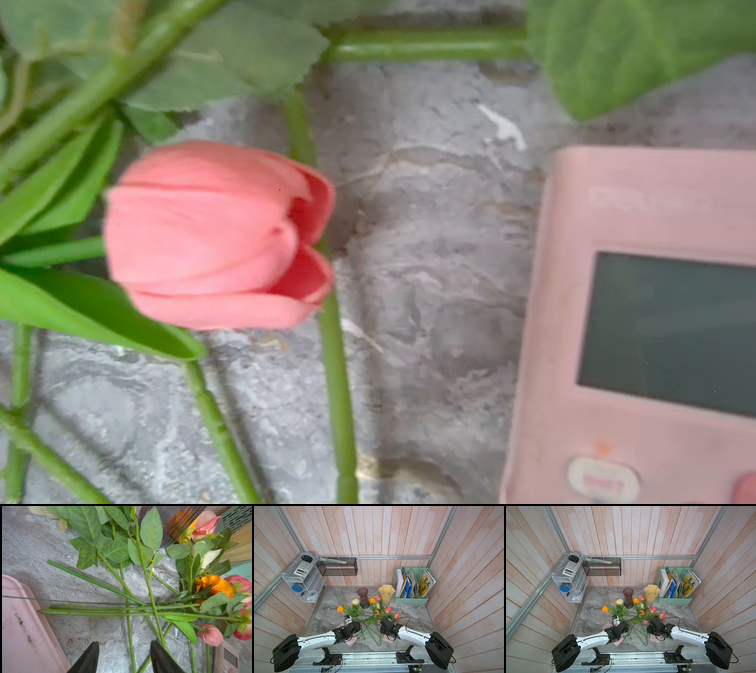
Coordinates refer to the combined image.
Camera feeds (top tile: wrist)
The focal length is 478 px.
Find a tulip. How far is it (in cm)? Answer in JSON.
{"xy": [220, 234], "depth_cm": 9.1}
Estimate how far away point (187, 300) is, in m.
0.098
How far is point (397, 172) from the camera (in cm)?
11.3
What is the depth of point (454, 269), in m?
0.110
